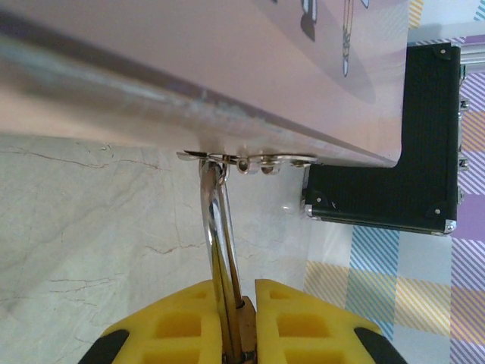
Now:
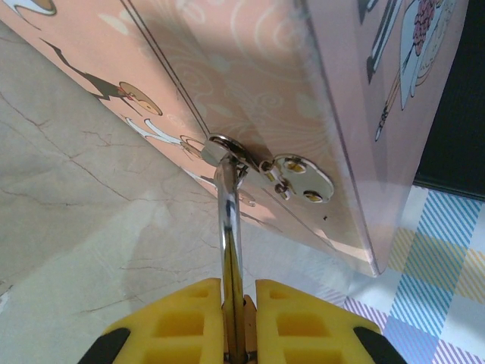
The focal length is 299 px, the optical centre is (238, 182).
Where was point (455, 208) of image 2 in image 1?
[379, 239]
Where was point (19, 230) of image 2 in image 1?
out of view
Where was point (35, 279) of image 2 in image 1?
out of view
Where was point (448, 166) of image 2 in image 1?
[363, 201]
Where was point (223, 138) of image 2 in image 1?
moved
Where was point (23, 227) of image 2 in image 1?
out of view
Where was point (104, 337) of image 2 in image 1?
on the gripper
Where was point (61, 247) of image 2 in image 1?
out of view
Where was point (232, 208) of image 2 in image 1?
moved
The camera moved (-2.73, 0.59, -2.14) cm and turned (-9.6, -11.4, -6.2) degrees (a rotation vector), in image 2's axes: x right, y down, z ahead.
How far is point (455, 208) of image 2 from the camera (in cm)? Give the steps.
Same point in image 1: (379, 239)
Lens distortion: small
Corrected for the turn = (379, 239) rotated by (9.6, 11.4, 6.2) degrees = (450, 212)
Shift in x = 450 - 455 = -5 px, too small to triangulate
Depth ≈ 57.0 cm
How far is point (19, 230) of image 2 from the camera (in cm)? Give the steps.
Same point in image 1: out of view, so can't triangulate
Depth ≈ 9.5 cm
